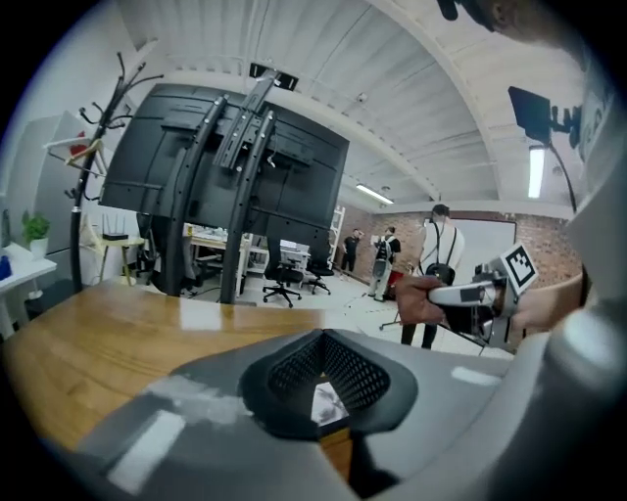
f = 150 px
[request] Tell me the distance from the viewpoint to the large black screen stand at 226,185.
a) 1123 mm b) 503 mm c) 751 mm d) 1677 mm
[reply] b
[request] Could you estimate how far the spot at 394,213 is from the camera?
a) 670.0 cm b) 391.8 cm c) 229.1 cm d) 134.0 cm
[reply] b
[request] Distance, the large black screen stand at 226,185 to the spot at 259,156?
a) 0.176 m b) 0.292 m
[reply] a
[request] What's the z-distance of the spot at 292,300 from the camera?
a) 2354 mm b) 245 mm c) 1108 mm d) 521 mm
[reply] a
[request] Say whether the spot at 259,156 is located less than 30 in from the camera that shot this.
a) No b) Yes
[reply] b
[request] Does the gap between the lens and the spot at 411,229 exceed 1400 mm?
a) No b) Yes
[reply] b
